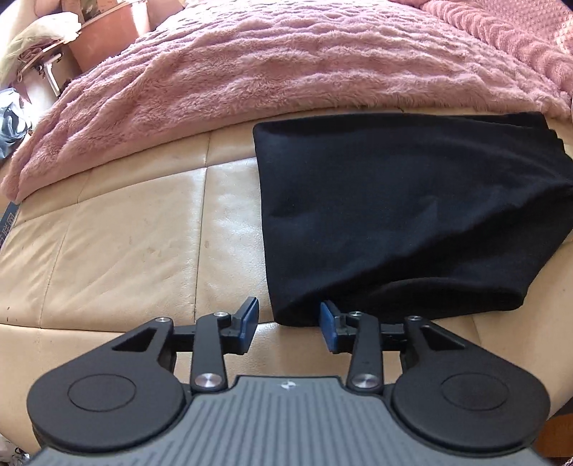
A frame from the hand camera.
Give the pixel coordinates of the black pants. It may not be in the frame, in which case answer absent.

(x=412, y=215)

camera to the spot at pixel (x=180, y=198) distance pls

0.246 metres

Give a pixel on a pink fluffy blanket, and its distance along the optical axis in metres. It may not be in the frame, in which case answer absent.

(x=287, y=65), 0.309 metres

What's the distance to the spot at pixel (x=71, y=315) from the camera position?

0.180 metres

